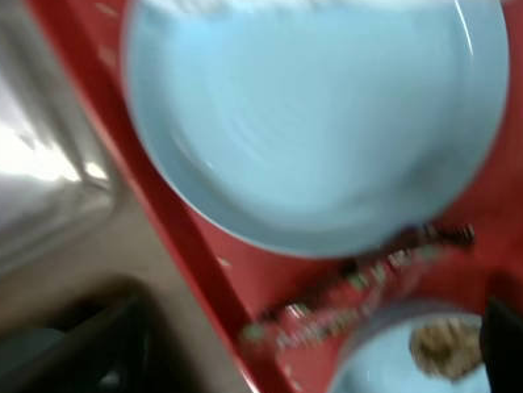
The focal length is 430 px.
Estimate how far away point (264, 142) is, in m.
0.229
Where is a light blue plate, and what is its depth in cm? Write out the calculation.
Position in the image: (318, 115)
Edge pixels: (137, 128), (497, 128)
Size in the image = 497 - 137 = 360 px
Real size ≈ 18.1 cm
Depth = focal length · real size / size in the image = 430 · 18.1 / 360 = 21.6 cm
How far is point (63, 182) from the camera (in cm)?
22.9
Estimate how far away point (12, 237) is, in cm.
23.3
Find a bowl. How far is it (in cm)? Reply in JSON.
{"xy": [379, 376], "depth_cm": 25.0}
